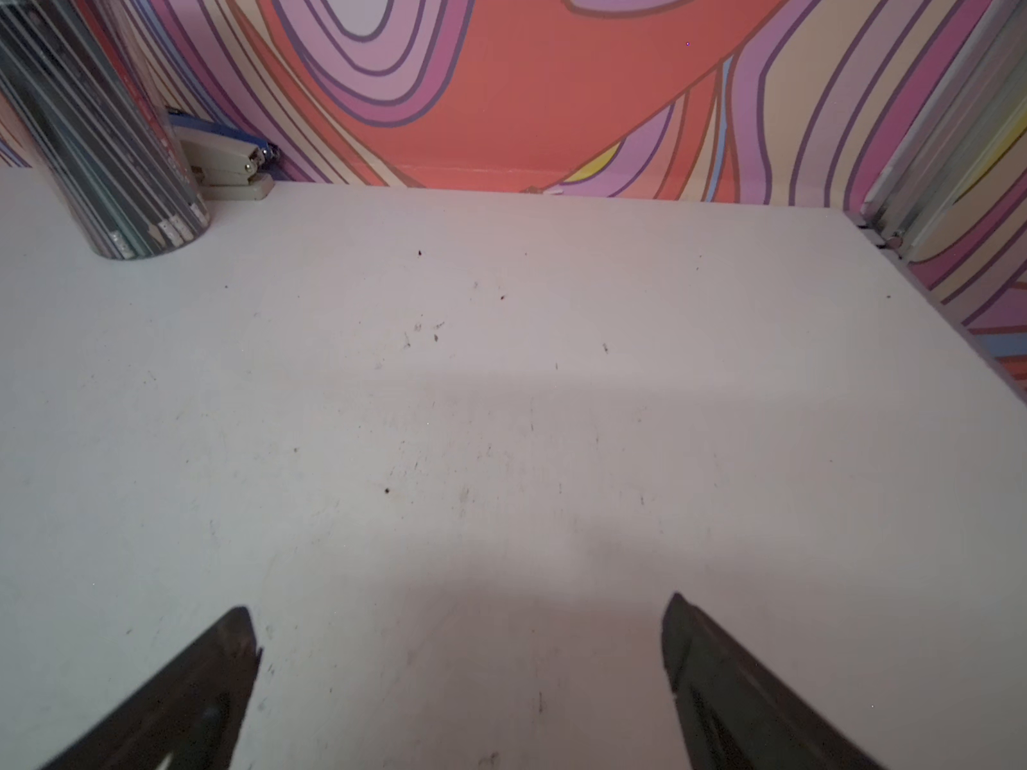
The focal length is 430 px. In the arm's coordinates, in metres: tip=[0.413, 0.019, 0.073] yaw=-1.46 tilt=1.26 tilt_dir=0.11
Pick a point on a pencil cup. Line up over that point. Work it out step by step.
Pencil cup: pixel (58, 52)
Where the gripper would land: (467, 699)
Error right in the picture: about -0.227 m
Error up in the picture: about 0.249 m
Picture right, in the arm's axes = (cos(yaw), sin(yaw)) = (cos(-1.46), sin(-1.46)) = (0.111, -0.994)
Picture up, in the arm's axes = (-sin(yaw), cos(yaw)) = (0.994, 0.111)
Move = error right * picture right + error up * picture up = -0.227 * (0.111, -0.994) + 0.249 * (0.994, 0.111) = (0.222, 0.253) m
Target = tip + move = (0.413, 0.019) + (0.222, 0.253) = (0.635, 0.272) m
Distance to move = sqrt(0.222^2 + 0.253^2) = 0.337 m
Lined up to begin with (within 0.02 m)? 0.337 >= 0.02, so no
